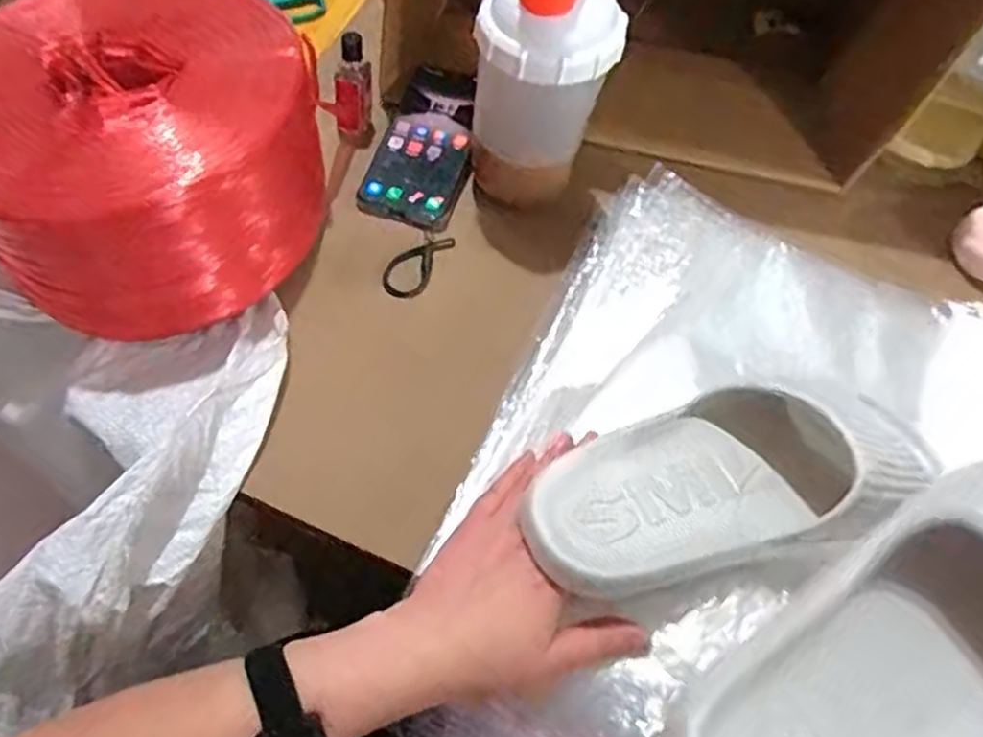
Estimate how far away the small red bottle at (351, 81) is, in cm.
63.2
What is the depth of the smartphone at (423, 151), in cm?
64.0
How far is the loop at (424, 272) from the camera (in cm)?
58.2
